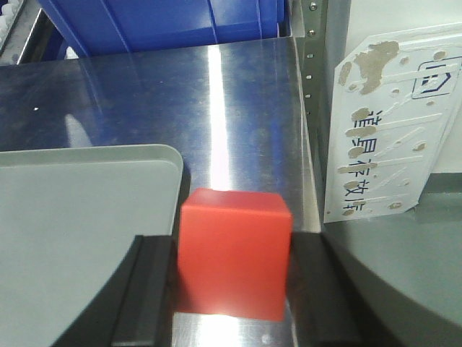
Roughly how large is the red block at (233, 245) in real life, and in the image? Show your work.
Physical size ≈ 3.8 cm
Opposite edges: (227, 314), (239, 191)
Apparent size = √((239 - 227)² + (314 - 191)²) = 124 px
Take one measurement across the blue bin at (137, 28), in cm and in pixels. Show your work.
Physical size ≈ 31.6 cm
Opposite edges: (57, 28), (276, 28)
Apparent size = 276 - 57 = 219 px
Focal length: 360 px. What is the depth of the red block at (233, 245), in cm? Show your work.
Depth = focal length × physical size / apparent size = 360 × 3.8 / 124 = 11.0 cm
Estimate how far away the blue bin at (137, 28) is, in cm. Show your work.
Depth = focal length × physical size / apparent size = 360 × 31.6 / 219 = 51.9 cm
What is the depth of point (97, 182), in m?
0.37
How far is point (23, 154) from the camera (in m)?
0.40
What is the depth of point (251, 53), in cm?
49.2
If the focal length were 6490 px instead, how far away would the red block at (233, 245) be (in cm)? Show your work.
Depth = focal length × physical size / apparent size = 6490 × 3.8 / 124 = 198.9 cm
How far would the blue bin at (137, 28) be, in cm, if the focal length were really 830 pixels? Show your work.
Depth = focal length × physical size / apparent size = 830 × 31.6 / 219 = 119.8 cm
